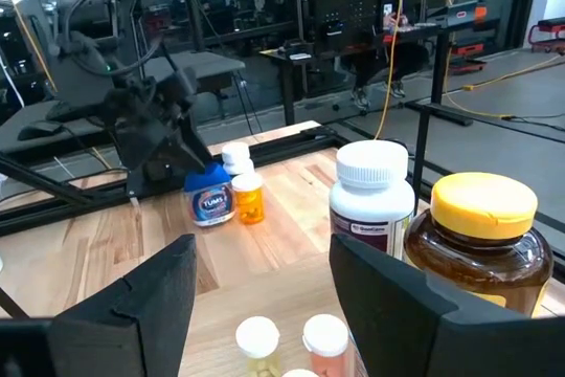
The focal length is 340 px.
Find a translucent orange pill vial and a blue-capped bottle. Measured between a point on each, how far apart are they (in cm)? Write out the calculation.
Translucent orange pill vial: at (247, 182), depth ≈ 48.0 cm
Blue-capped bottle: at (207, 187), depth ≈ 47.9 cm
Gap across the image ≈ 5.7 cm
Depth gap = 48.0 - 47.9 = 0.1 cm
Distance = sqrt(gap across the image^2 + depth gap^2) = sqrt(5.7^2 + 0.1^2) = 5.7 cm
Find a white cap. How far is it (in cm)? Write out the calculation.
Location: (373, 160)
Edges: (337, 164), (407, 164)
Span in pixels = 407 - 337 = 70 px
Physical span ≈ 4.8 cm
Distance = focal length * physical span / span in pixels = 340 * 4.8 / 70 = 23.3 cm
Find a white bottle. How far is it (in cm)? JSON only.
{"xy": [373, 198], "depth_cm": 24.3}
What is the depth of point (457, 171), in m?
2.070
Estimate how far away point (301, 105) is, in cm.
355.4
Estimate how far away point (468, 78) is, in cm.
353.9
